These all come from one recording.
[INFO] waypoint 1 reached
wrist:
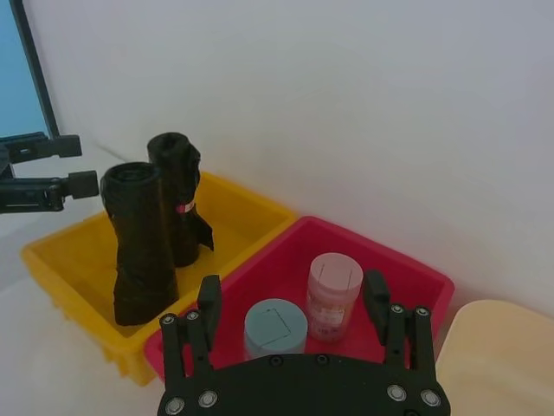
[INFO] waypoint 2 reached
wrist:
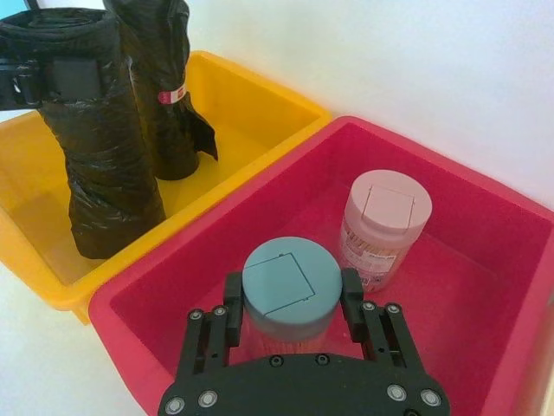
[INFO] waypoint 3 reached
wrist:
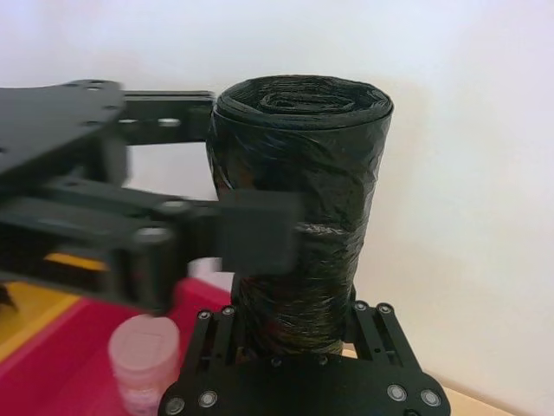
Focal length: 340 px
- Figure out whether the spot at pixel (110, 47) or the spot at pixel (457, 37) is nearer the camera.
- The spot at pixel (457, 37).
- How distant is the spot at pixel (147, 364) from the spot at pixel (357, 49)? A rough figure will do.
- ~25cm.
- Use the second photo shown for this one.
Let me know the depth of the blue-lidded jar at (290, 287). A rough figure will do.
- ~16cm.
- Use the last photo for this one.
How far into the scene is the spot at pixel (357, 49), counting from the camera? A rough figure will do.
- ~19cm.
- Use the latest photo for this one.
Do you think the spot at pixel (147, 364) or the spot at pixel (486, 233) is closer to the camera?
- The spot at pixel (486, 233).
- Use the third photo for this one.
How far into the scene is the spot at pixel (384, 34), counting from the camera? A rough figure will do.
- ~18cm.
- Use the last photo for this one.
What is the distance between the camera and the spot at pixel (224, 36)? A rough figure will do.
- ~22cm.
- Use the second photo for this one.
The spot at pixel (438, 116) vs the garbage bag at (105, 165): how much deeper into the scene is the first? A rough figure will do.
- ~4cm.
